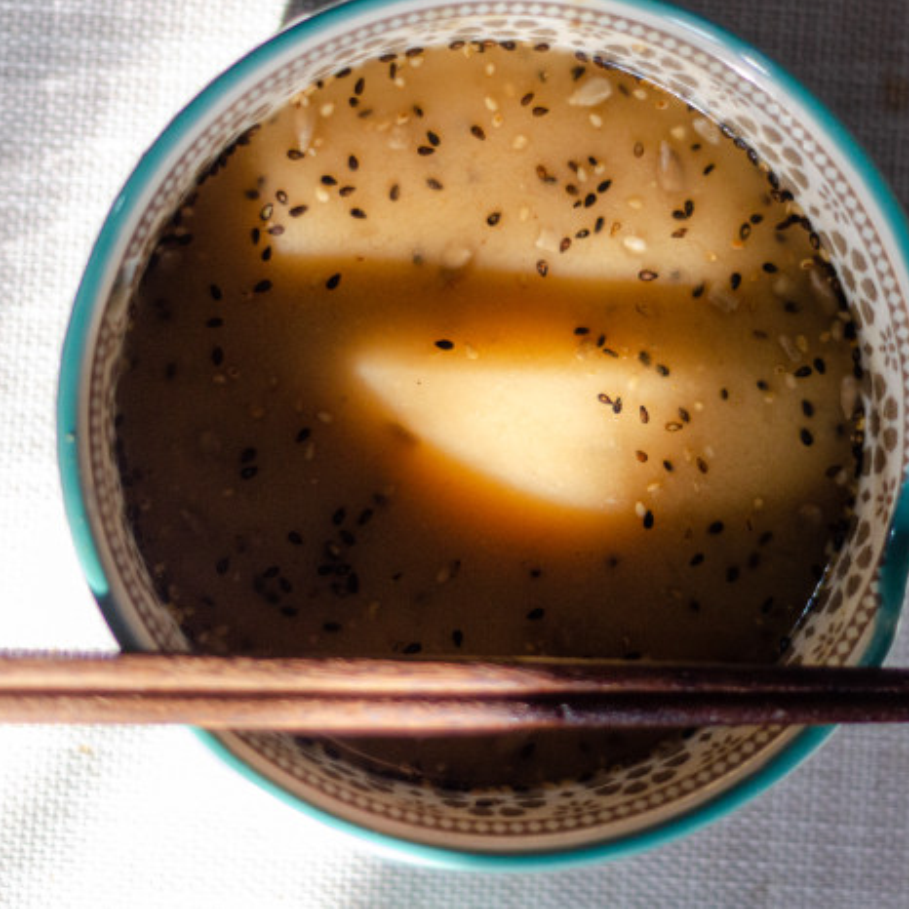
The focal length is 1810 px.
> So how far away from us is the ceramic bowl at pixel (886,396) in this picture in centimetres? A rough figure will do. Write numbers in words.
thirty-eight centimetres
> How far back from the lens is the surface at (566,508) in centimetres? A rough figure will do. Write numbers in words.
forty-one centimetres
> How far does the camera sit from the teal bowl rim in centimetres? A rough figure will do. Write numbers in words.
thirty-seven centimetres
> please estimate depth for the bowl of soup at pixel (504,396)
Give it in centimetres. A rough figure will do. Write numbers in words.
forty-one centimetres
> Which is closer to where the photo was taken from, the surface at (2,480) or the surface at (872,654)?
the surface at (872,654)
